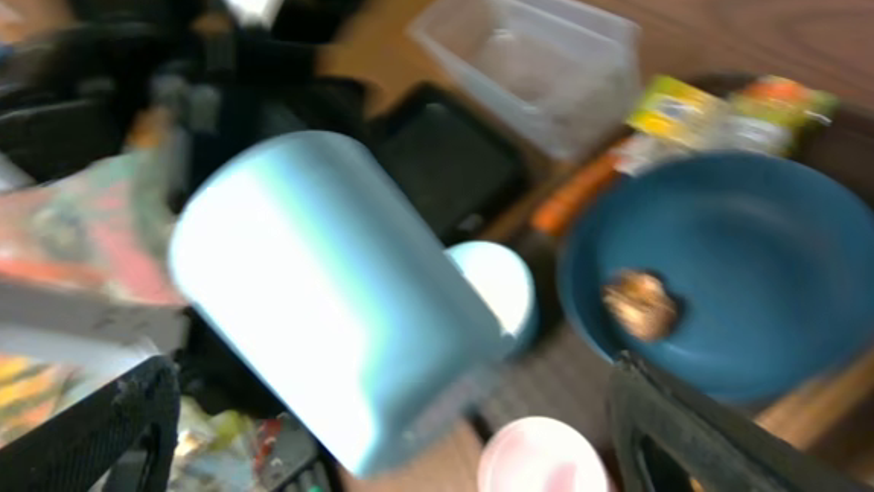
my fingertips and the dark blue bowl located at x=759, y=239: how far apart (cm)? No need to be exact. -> 41 cm
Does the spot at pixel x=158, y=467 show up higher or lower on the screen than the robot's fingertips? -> lower
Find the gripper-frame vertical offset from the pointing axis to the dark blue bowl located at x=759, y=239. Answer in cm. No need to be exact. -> 11 cm down
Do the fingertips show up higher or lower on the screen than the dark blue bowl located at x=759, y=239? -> lower
